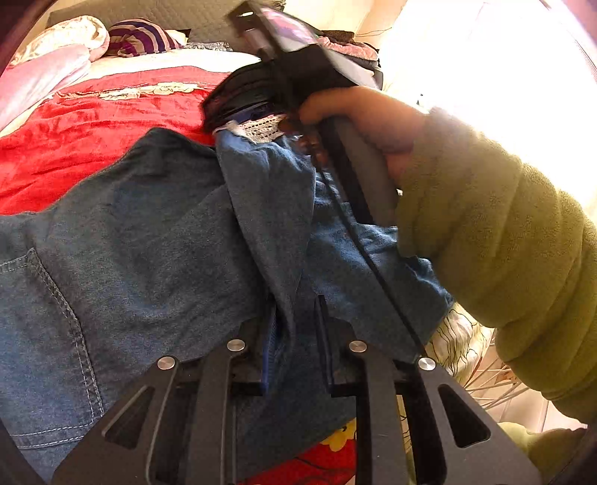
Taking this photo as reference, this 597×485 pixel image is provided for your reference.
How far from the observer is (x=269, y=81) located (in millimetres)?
123

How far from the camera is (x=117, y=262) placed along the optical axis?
3.65 inches

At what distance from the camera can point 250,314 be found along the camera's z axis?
0.11 meters

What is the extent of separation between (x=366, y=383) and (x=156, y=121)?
29.5 cm

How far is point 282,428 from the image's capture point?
81mm

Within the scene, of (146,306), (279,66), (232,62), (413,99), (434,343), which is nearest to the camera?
(146,306)

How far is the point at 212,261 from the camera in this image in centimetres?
11.3

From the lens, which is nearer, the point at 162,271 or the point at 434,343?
the point at 162,271

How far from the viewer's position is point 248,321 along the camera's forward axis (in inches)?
3.59

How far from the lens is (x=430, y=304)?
0.542 feet

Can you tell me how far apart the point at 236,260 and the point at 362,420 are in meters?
0.10

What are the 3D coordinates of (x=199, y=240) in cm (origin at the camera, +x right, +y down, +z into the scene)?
(-5.2, -0.3, 11.5)

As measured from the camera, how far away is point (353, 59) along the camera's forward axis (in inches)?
52.01

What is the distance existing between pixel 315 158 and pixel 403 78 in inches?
74.93

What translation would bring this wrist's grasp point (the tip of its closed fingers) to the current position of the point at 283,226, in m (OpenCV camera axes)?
(-0.008, -0.047, 0.007)

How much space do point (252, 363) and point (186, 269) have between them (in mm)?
62

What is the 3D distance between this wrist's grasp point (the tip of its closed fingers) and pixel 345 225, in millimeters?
80

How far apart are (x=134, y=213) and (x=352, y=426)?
179 millimetres

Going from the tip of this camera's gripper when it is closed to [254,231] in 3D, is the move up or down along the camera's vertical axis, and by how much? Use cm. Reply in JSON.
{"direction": "up", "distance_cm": 4.2}

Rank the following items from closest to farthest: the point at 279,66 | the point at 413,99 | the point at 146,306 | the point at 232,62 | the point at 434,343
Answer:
the point at 146,306, the point at 279,66, the point at 434,343, the point at 232,62, the point at 413,99

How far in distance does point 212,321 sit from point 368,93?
146mm

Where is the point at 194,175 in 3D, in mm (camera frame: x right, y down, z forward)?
(-77, -53, 155)

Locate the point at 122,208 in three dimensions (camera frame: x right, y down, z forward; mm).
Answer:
(-108, -24, 112)

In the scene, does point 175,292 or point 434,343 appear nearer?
point 175,292

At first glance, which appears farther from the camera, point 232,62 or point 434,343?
point 232,62

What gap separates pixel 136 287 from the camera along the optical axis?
92mm

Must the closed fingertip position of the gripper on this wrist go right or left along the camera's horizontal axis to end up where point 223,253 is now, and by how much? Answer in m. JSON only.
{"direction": "left", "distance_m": 0.038}
